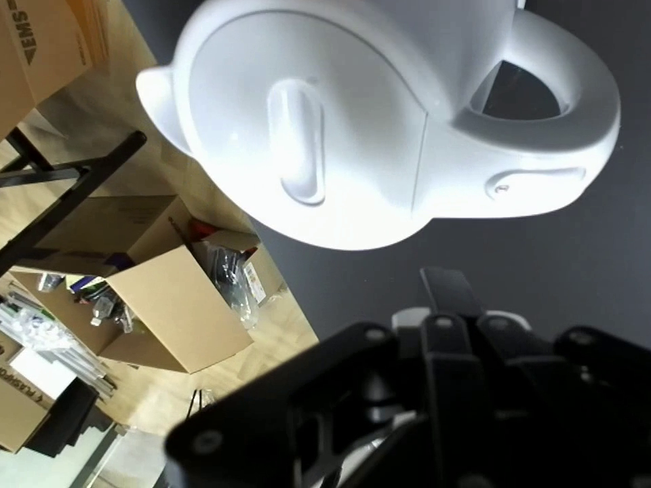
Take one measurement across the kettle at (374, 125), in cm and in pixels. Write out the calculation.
True size ≈ 19.5 cm
Edges: (156, 125), (618, 125)
Size in pixels = 618 − 156 = 462 px
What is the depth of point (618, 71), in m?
0.310
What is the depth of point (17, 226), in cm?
246.9
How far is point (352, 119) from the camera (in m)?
0.179
